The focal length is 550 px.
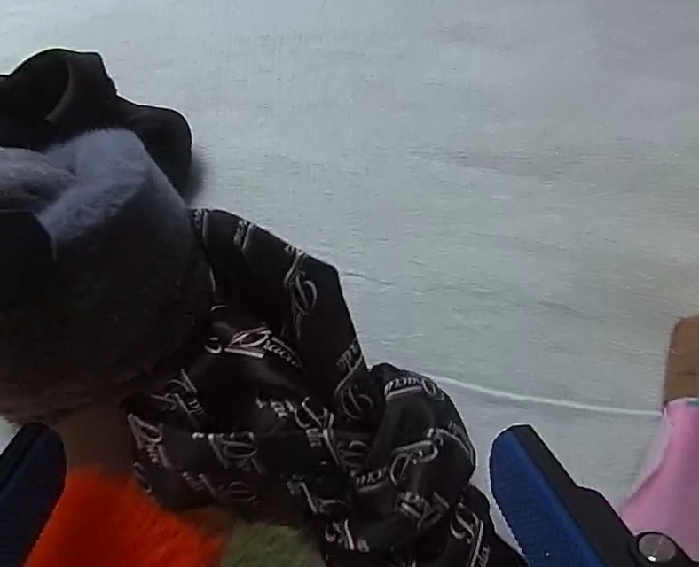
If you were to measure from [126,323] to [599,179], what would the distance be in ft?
0.480

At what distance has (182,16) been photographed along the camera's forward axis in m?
0.182

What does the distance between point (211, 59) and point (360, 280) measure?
95mm

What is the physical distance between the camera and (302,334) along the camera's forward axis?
0.373ft

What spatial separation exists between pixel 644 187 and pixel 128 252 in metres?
0.157

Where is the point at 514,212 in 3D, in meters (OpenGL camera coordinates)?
(0.051, 0.022, -0.162)

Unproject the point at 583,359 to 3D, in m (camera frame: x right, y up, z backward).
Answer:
(0.071, -0.022, -0.153)

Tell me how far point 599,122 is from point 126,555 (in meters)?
0.188

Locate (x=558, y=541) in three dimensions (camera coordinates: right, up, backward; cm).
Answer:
(3.8, -4.5, -8.4)

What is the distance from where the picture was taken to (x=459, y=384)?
15.4cm

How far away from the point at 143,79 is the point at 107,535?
15.2 cm

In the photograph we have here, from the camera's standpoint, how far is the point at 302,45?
0.579 feet

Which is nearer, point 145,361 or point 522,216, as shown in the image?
point 145,361

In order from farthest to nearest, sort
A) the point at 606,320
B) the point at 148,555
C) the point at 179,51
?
1. the point at 179,51
2. the point at 606,320
3. the point at 148,555

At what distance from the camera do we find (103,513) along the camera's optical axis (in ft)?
0.356

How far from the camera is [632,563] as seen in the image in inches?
2.79

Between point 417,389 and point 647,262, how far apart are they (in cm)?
9.4

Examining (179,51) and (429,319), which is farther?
(179,51)

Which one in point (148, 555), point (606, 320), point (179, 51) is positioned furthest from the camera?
point (179, 51)

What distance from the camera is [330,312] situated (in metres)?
0.112

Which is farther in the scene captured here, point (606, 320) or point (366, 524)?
point (606, 320)

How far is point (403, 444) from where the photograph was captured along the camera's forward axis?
11.5 cm

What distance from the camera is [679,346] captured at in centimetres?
14.8
